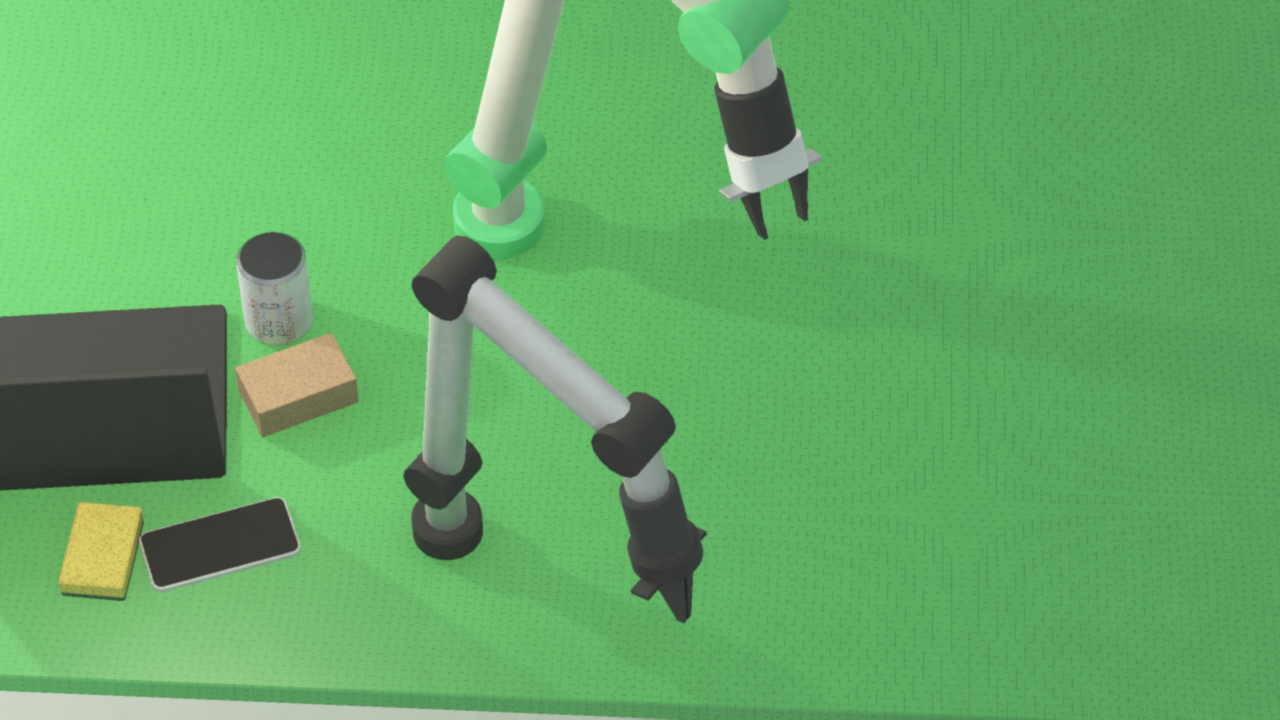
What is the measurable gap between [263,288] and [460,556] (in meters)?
0.364

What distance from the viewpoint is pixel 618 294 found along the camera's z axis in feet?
13.198

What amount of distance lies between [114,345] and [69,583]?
319mm

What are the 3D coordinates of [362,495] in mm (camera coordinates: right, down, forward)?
(-290, 141, 3858)

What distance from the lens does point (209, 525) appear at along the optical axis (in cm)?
382.6

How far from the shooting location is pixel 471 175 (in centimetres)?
396.6

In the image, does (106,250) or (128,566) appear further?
(106,250)

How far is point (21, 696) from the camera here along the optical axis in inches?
187.73

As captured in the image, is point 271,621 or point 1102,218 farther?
point 1102,218

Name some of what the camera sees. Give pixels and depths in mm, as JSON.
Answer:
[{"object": "phone", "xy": [219, 544], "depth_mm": 3811}, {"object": "laptop", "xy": [113, 407], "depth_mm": 3732}]

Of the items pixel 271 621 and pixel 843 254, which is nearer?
pixel 271 621

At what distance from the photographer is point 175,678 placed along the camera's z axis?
3.719 metres

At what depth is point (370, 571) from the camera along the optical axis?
379.9 cm

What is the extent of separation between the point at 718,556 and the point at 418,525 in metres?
0.310

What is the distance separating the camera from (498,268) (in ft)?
13.275

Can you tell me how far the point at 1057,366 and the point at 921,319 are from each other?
0.157 m

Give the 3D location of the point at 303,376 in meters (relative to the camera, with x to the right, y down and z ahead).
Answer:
(-0.355, 0.017, 3.902)

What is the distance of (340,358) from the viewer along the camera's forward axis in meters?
3.916
